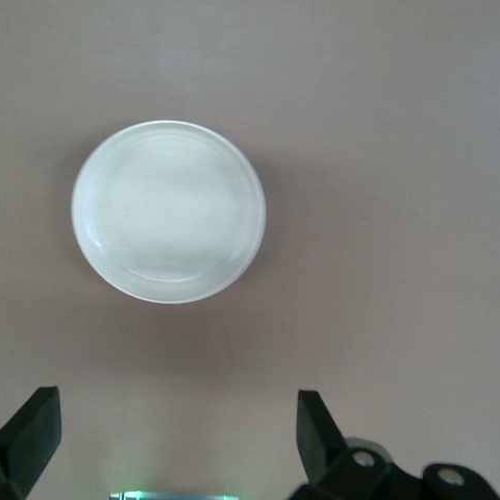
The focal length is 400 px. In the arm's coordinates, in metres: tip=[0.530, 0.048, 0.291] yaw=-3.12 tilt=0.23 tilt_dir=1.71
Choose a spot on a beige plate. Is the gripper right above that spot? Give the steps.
Beige plate: pixel (169, 213)
Where the gripper would land: (188, 215)
Offset right in the picture ~ -0.020 m
Offset up in the picture ~ 0.003 m
Picture right, in the arm's axes = (cos(yaw), sin(yaw)) = (cos(-3.12), sin(-3.12)) = (-1.000, -0.022)
Picture up, in the arm's axes = (-sin(yaw), cos(yaw)) = (0.022, -1.000)
Move = offset right * picture right + offset up * picture up = -0.020 * (-1.000, -0.022) + 0.003 * (0.022, -1.000) = (0.020, -0.003) m
New position = tip + move = (0.530, 0.048) + (0.020, -0.003) = (0.550, 0.045) m
Length of the move = sqrt(0.020**2 + (-0.003)**2) = 0.02022 m
Lined up (within 0.02 m)? 0.02022 >= 0.02, so no
